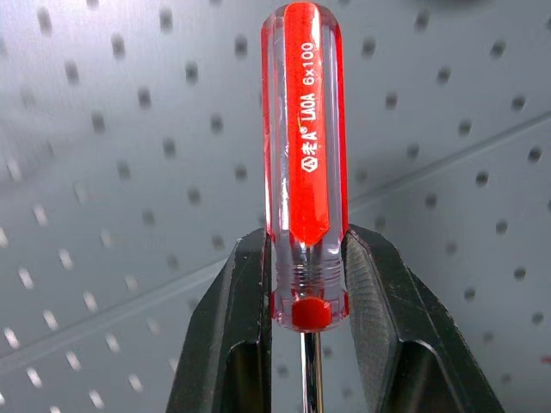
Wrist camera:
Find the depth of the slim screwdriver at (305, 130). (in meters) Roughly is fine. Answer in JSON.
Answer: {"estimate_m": 0.09}
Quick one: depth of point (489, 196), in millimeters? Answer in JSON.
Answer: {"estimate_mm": 178}
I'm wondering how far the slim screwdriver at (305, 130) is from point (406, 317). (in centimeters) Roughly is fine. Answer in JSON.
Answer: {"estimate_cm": 5}
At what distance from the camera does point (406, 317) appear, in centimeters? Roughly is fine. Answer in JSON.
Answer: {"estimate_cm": 6}
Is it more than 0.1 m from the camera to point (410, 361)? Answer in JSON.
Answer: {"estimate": false}
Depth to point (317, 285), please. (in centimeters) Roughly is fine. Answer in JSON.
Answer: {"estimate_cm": 9}
